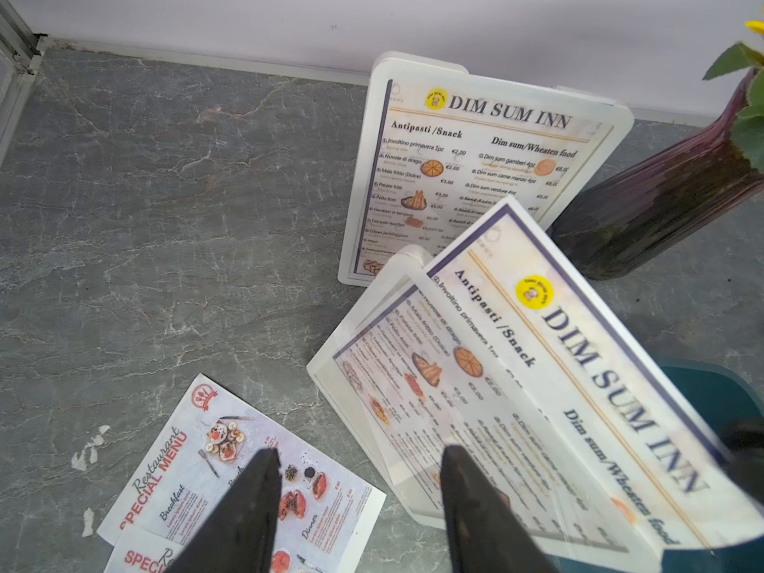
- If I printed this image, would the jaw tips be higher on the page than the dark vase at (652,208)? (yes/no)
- No
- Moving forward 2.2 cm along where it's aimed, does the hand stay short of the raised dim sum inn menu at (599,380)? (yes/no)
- Yes
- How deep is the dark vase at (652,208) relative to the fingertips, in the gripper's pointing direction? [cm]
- ~25.2 cm
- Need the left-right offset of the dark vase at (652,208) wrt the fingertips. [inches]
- Right by 11.1 in
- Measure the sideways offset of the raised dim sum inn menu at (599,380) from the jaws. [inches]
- Right by 3.7 in
